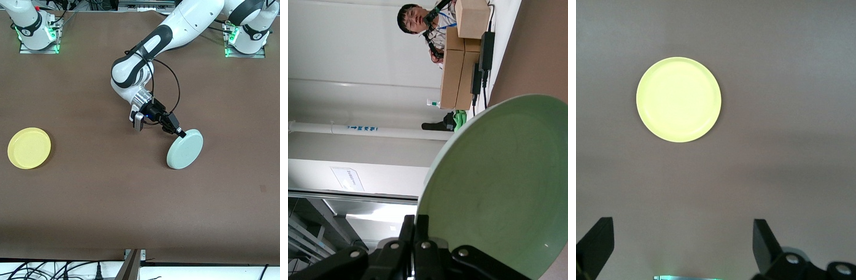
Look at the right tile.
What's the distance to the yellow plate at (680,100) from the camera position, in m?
0.521 m.

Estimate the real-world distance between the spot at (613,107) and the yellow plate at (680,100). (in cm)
15.2 cm.

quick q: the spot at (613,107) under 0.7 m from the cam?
Yes.

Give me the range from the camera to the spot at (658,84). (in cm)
51.0 cm.

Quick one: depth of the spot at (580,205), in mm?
565 mm.

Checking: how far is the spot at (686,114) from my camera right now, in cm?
52.8 cm.

